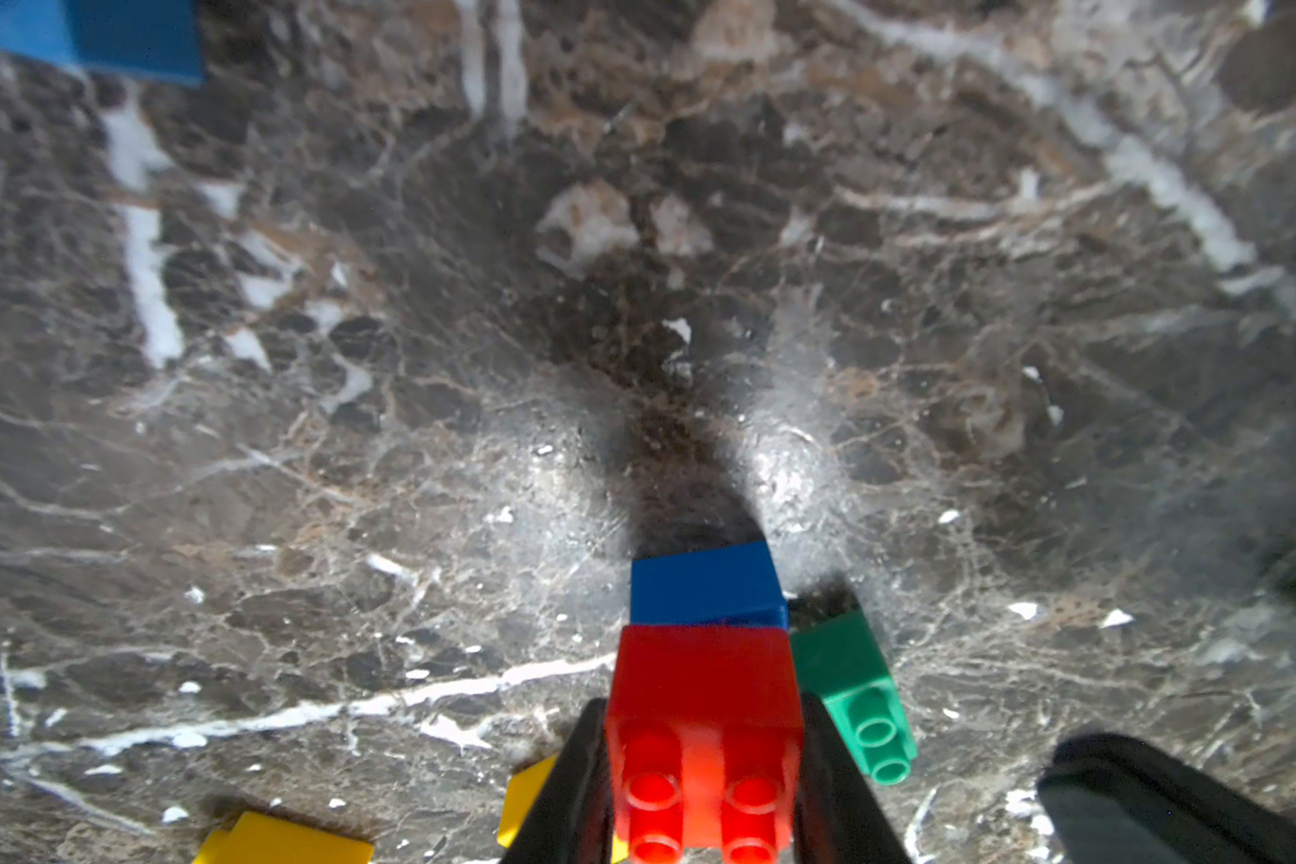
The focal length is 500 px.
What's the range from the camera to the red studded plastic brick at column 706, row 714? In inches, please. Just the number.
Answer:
3.1
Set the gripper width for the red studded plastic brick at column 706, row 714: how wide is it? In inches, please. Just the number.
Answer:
1.2
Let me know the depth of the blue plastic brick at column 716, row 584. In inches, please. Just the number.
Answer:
4.2
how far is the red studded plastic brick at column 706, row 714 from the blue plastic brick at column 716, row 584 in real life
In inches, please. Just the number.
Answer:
1.2
